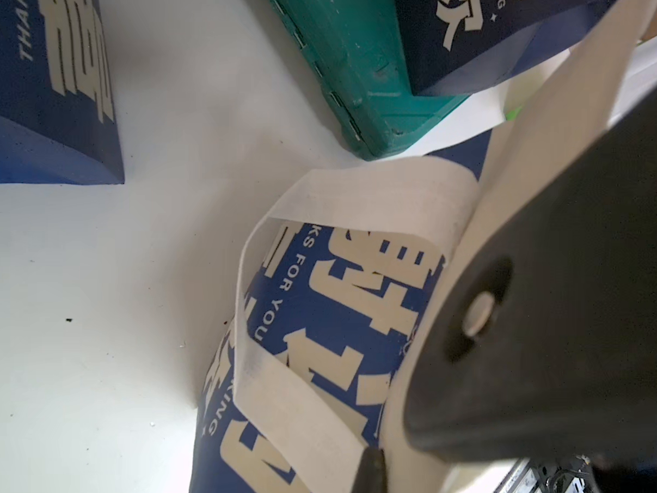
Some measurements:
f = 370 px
The estimated depth of pixel <358, 134> from the camera is 311 millimeters.
The estimated depth of pixel <337, 35> from the camera is 281 millimeters.
The estimated depth of pixel <30, 209> from the camera is 260 millimeters.
The estimated depth of pixel <229, 146> from the camera is 303 millimeters.
The estimated depth of pixel <302, 88> from the camera is 326 millimeters.
The estimated depth of pixel <125, 200> from the camera is 277 millimeters.
The distance between the lens and pixel <327, 401> is 146 millimeters.
